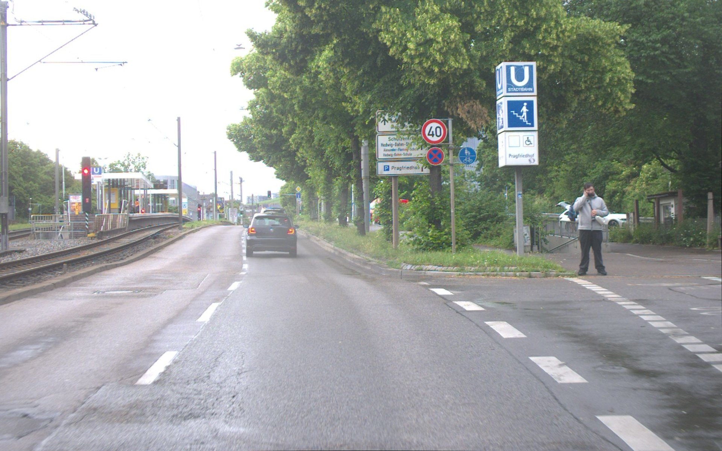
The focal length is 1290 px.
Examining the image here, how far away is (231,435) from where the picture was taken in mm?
8259

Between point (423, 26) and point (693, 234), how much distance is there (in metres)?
21.9

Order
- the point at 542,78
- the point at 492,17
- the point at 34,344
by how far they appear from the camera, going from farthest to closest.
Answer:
the point at 492,17
the point at 542,78
the point at 34,344

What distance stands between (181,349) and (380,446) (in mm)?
5028

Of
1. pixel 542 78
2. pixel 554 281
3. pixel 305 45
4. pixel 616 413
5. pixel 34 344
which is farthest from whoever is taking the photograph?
pixel 305 45

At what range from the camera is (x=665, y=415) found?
30.0 ft

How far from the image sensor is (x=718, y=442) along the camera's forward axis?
817 centimetres

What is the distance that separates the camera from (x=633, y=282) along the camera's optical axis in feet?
73.7

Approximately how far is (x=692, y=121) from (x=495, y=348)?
4114 cm

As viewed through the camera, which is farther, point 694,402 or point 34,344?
point 34,344

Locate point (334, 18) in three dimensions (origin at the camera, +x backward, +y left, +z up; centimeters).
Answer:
(-3179, 59, 497)

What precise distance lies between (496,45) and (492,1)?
13.7ft

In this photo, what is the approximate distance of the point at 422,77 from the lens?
30631 millimetres

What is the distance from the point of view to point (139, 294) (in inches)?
810

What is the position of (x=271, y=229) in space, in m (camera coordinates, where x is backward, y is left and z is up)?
(-40.81, 2.75, -0.25)

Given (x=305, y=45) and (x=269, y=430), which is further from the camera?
(x=305, y=45)

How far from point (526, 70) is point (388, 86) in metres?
6.64

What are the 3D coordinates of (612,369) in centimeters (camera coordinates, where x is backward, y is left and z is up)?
(-1157, -228, -133)

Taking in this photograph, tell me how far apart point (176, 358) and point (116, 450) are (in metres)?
4.18

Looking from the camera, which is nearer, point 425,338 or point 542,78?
point 425,338

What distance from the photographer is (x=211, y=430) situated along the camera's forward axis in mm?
8413

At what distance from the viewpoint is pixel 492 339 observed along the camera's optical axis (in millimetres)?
13612

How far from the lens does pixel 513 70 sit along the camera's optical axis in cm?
2673
